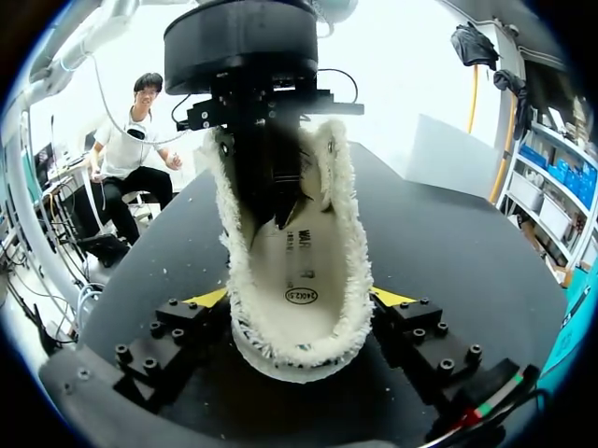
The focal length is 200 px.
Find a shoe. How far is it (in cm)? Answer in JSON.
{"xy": [293, 238], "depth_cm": 14.3}
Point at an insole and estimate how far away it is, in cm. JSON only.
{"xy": [297, 260], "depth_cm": 12.8}
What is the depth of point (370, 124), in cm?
52.8
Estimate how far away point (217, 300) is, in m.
0.086
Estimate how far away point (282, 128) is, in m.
0.119
